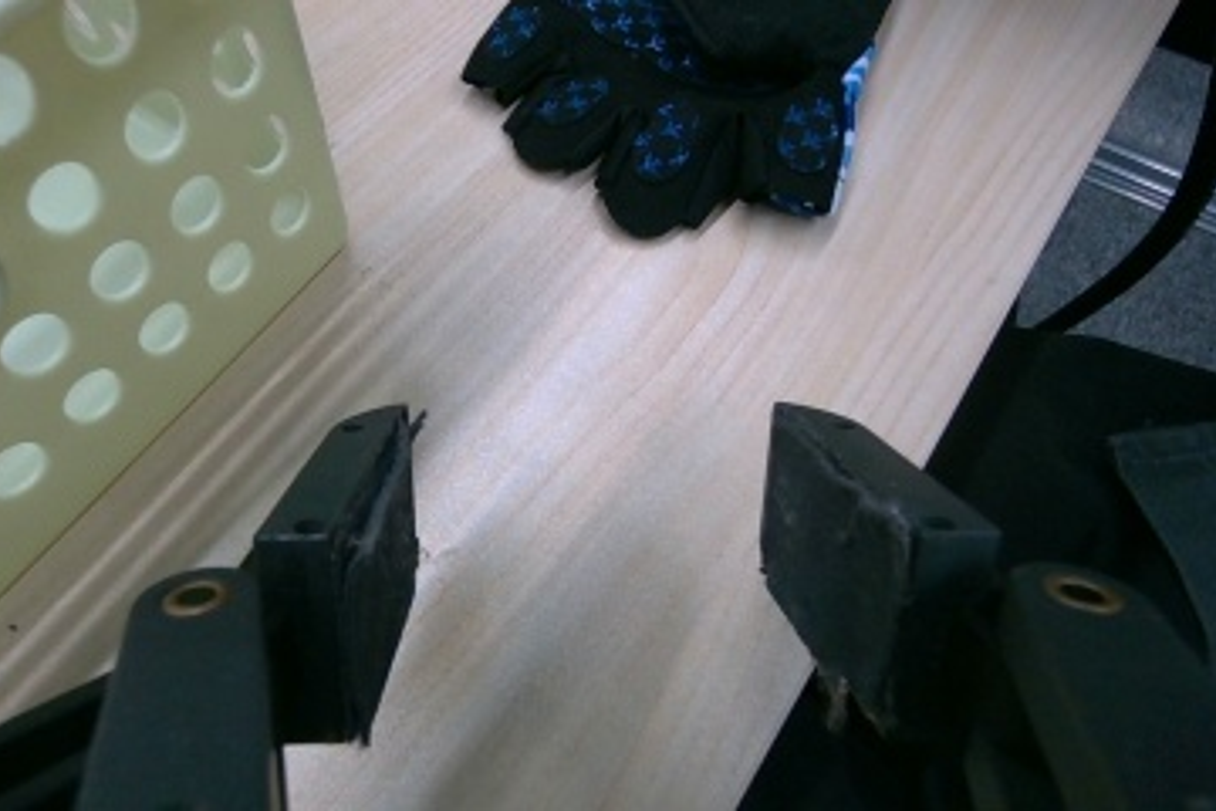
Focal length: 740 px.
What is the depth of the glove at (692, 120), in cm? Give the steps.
Actual size ≈ 7.3 cm
Endpoints: (516, 109), (849, 130)
Size in the image = sqrt((849 - 516)^2 + (130 - 109)^2) = 334 px
Depth = focal length * actual size / size in the image = 740 * 7.3 / 334 = 16.2 cm
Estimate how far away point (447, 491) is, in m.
0.13
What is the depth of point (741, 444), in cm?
13.4
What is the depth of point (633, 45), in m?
0.17
